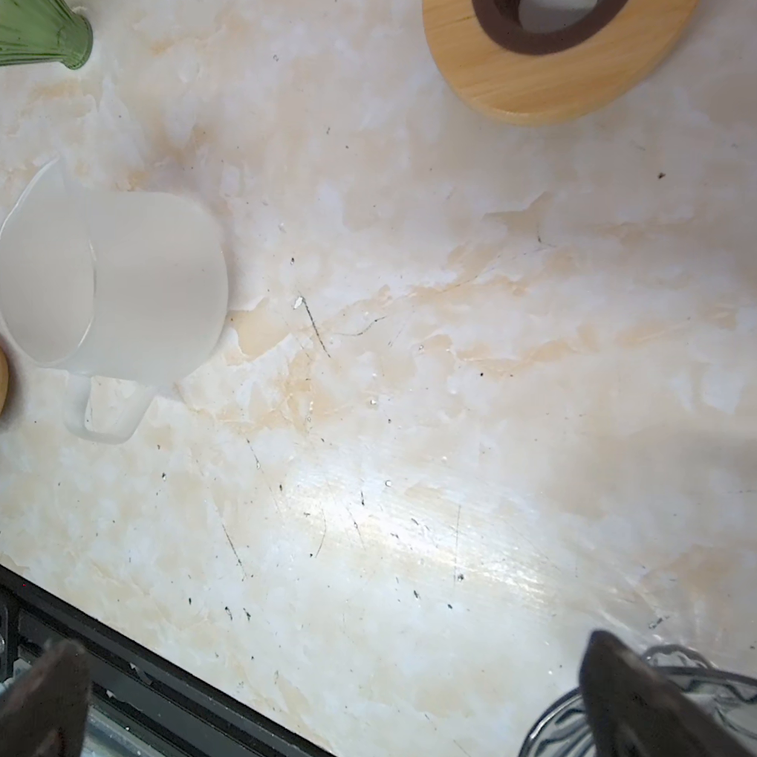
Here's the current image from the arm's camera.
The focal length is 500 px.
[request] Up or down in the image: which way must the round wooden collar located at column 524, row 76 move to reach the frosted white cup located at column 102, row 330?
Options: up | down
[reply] down
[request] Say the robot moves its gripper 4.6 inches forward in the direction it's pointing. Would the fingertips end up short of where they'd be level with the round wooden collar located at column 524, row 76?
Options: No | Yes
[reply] Yes
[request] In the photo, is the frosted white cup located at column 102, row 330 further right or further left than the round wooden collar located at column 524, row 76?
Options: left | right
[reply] left
